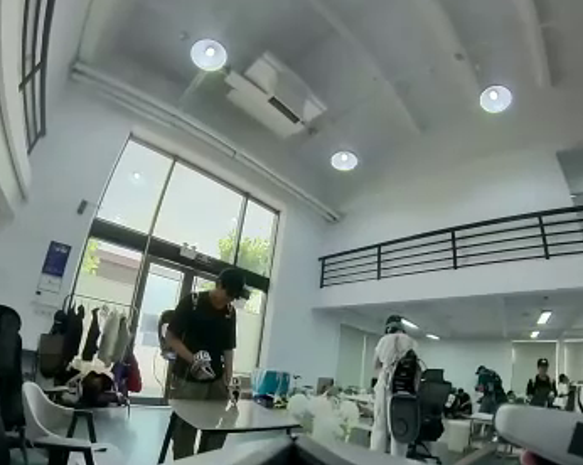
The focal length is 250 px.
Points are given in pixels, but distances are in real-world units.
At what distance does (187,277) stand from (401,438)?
3.95m

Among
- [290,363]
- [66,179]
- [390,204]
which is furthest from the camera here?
[390,204]

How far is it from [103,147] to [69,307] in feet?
8.31

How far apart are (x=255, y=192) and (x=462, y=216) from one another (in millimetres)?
4131

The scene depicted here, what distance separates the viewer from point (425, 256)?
14.507ft

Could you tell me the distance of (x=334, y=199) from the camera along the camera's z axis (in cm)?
684.8

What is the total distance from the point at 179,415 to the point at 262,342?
382.8 cm

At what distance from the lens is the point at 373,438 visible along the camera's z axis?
1753 millimetres

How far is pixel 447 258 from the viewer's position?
161.56 inches

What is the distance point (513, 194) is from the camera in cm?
375.1

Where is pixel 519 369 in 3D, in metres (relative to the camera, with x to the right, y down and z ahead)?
(5.845, 2.963, 4.449)

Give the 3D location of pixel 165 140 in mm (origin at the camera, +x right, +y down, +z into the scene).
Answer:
(-2218, -1759, 4465)

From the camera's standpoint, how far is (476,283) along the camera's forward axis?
3.49m

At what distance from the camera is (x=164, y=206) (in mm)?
4311

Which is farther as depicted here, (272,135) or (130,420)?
(272,135)

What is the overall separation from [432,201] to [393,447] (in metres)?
4.47

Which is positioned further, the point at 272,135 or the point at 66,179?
the point at 272,135

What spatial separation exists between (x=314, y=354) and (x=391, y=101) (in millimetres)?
5587

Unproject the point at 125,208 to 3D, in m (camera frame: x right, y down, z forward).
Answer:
(-2.647, -0.524, 3.794)

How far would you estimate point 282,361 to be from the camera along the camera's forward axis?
4.63 m

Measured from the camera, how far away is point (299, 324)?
524.5 cm

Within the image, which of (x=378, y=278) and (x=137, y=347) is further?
(x=378, y=278)

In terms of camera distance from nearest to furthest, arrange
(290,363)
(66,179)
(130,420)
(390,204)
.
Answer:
(130,420)
(66,179)
(290,363)
(390,204)
